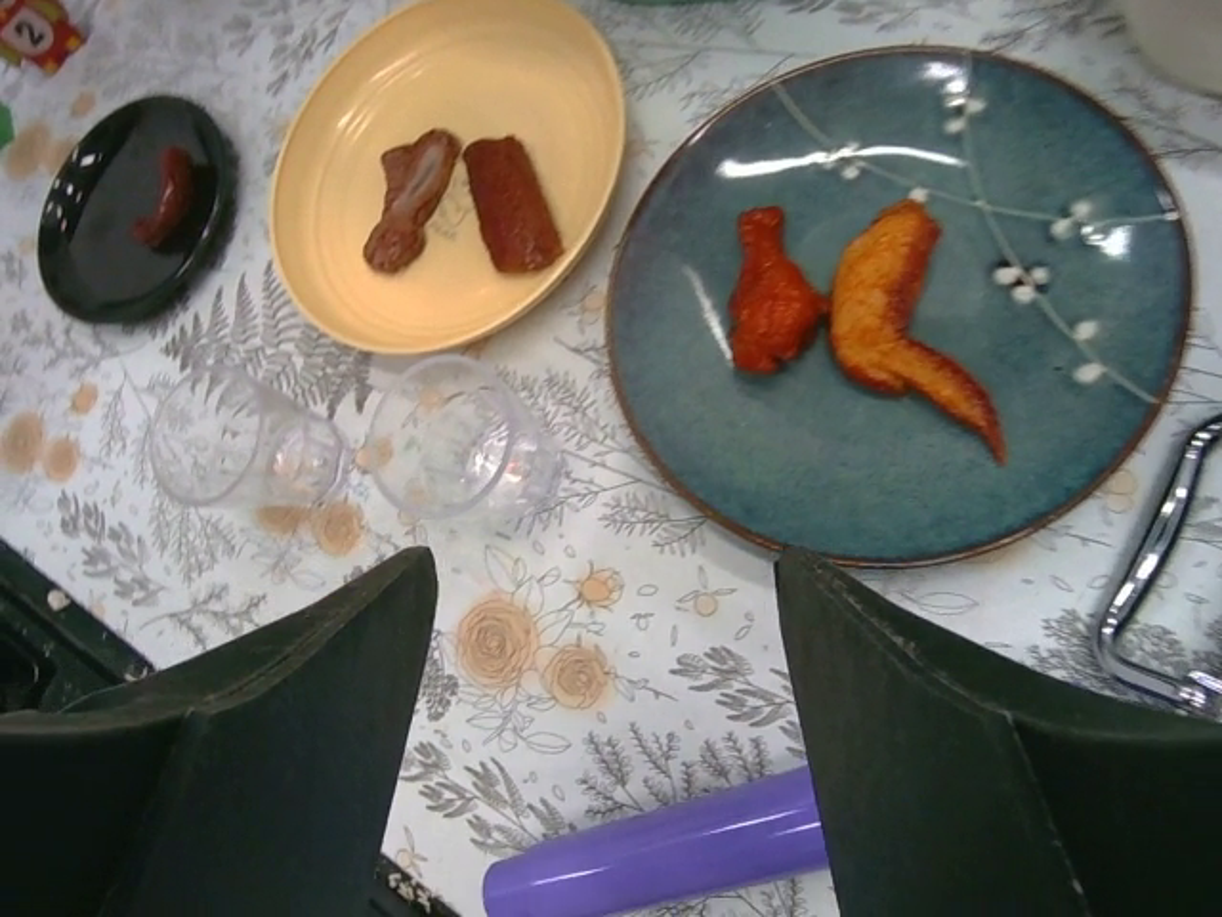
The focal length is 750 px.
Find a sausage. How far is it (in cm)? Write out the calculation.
Pixel: (520, 230)
Edges: (478, 216), (540, 193)
Size in the image = sqrt((540 - 478)^2 + (216 - 193)^2) = 66 px
True size ≈ 3.3 cm
Depth = focal length * true size / size in the image = 750 * 3.3 / 66 = 37.5 cm
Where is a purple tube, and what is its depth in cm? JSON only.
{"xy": [753, 831], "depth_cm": 25.7}
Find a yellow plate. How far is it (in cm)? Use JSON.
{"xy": [472, 67], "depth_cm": 39.6}
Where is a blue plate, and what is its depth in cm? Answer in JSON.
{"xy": [1058, 287], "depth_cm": 27.8}
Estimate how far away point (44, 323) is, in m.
0.482
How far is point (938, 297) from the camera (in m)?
0.295
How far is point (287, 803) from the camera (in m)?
0.082
